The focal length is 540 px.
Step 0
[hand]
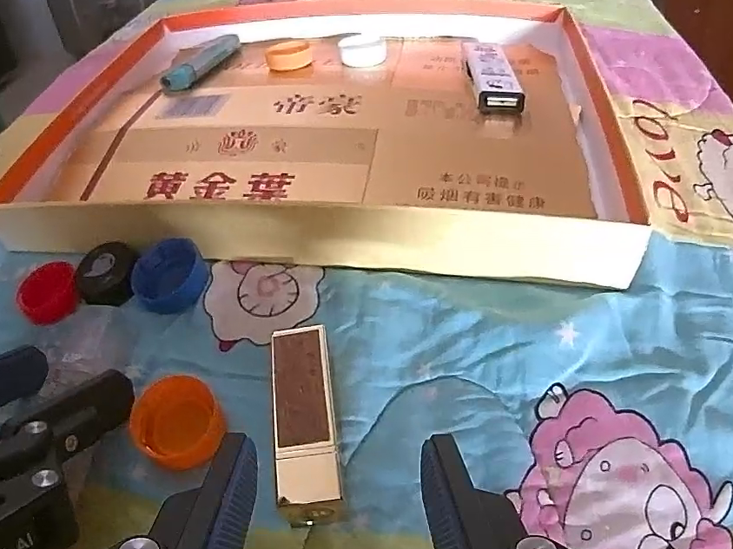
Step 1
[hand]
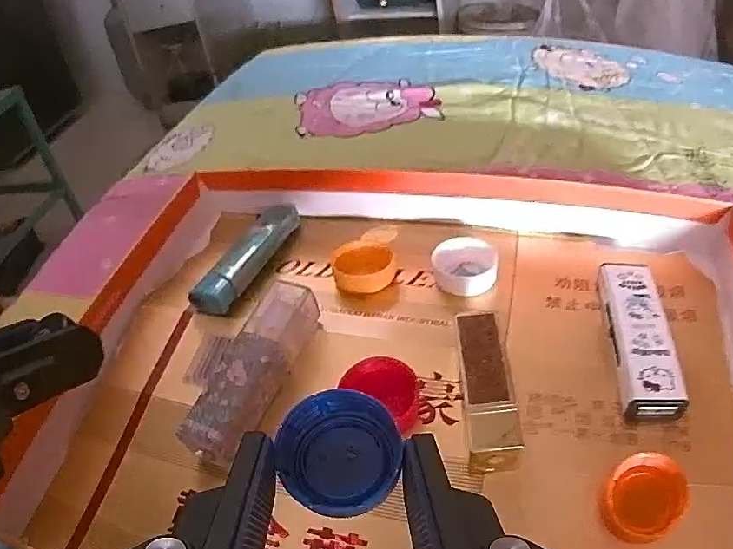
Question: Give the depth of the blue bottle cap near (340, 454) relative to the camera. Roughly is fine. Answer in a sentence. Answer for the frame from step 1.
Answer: The camera is separated from the blue bottle cap near (340, 454) by 12 centimeters.

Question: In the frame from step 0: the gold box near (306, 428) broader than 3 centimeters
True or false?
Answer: false

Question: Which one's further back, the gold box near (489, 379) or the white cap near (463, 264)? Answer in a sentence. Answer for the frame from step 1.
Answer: Of the gold box near (489, 379) and the white cap near (463, 264), the one farther from the camera is the white cap.

